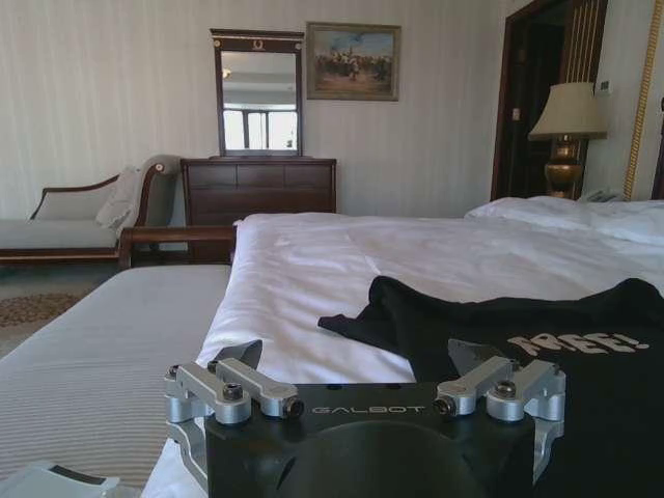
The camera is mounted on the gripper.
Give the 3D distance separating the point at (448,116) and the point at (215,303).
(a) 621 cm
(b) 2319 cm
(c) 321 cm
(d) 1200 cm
c
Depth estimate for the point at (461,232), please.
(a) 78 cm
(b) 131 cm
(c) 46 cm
b
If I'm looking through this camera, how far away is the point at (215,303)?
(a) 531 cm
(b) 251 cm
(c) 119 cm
c
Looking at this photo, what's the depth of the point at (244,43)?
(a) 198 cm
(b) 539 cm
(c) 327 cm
c
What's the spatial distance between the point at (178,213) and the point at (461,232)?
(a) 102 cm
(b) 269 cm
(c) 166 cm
b
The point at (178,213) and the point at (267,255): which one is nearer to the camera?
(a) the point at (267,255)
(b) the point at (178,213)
a
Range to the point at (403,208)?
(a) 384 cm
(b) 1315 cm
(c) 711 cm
a
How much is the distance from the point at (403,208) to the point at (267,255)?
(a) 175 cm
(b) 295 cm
b
